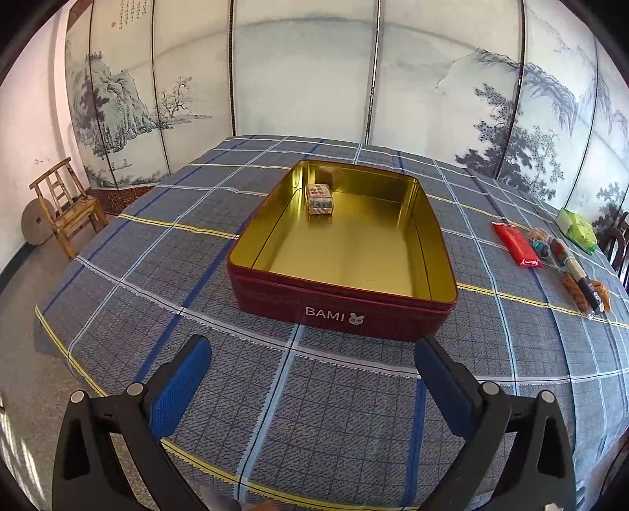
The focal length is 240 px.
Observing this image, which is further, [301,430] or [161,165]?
[161,165]

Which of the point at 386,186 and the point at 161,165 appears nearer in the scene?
the point at 386,186

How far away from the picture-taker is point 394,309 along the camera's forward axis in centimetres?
15.8

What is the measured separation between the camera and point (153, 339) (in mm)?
168

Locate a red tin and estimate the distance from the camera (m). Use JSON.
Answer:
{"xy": [274, 295], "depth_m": 0.172}

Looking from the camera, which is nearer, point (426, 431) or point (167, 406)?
point (167, 406)

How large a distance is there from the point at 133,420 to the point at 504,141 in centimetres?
99.7

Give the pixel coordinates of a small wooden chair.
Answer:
[66,204]

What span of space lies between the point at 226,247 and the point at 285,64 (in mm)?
727

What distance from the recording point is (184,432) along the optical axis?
119 millimetres

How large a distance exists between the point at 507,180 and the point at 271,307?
37.30 inches

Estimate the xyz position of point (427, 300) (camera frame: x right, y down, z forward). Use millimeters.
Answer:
(76, 22, 149)

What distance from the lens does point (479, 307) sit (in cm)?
20.9

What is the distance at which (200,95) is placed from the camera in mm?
719

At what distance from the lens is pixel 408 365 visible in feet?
0.547

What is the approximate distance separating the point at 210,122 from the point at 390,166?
763 mm

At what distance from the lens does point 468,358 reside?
16.8 cm

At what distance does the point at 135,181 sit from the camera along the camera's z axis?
1.111 meters

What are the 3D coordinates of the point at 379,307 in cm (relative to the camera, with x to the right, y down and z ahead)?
(4.5, 2.7, 15.9)
